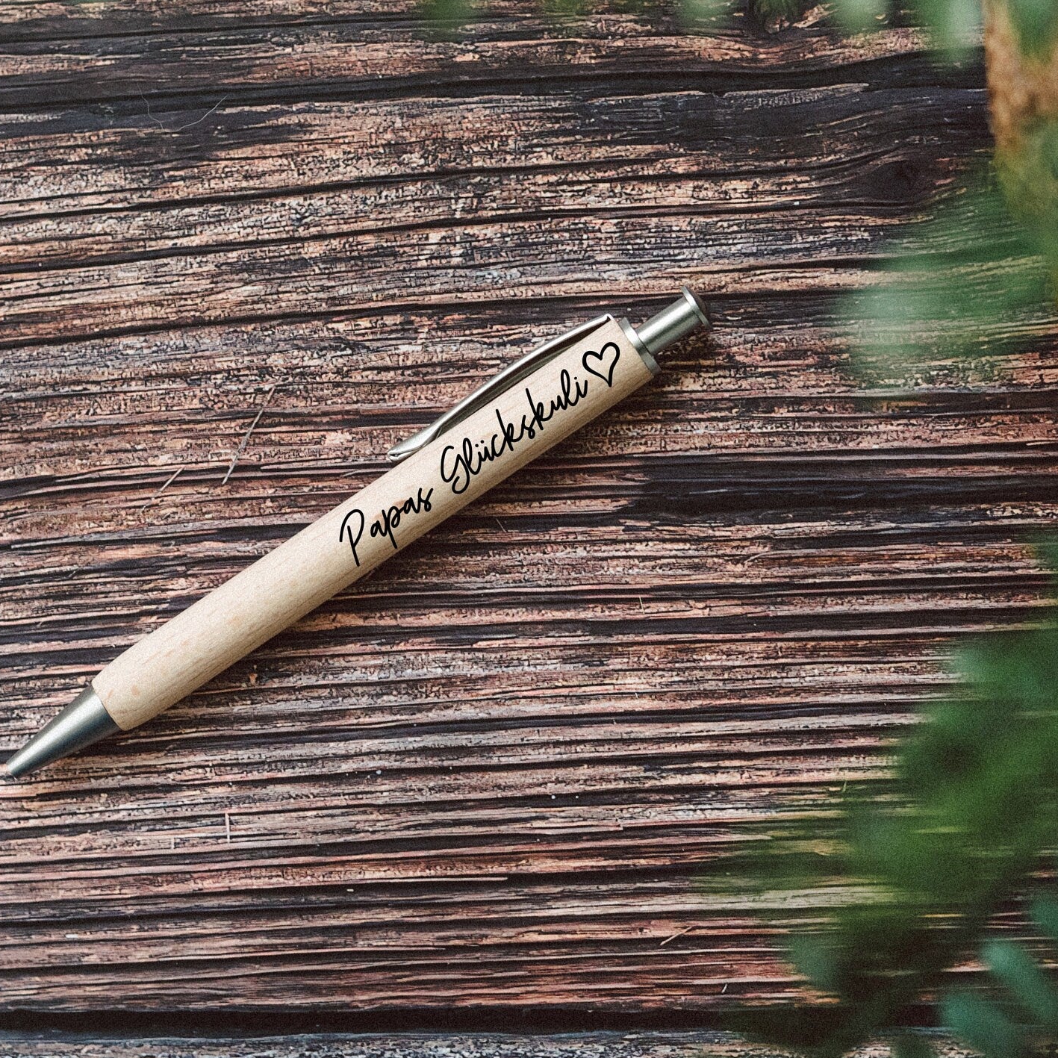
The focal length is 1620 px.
quick q: the wooden ballpoint pen under 100 mm from the cam? Write 1 for yes and 0 for no. Answer: 0
Give the 3D distance separating the wooden ballpoint pen at (376,518) and the metal pen clip at (544,353). I need it in millimeters. Reply in plain English. Answer: Straight line: 40 mm.
Taking 170 mm as the threshold, is the metal pen clip at (544,353) beyond it from the camera? Write 1 for yes and 0 for no. Answer: 1
How far does pixel (479,702) lie from the point of view of this shot? I need it in millimeters. Reply in plain English. Answer: I'd estimate 274 mm.
What's the depth of pixel (595,403) in this frame? I need it in millimeters. Reply in plain English. Answer: 264 mm or so.
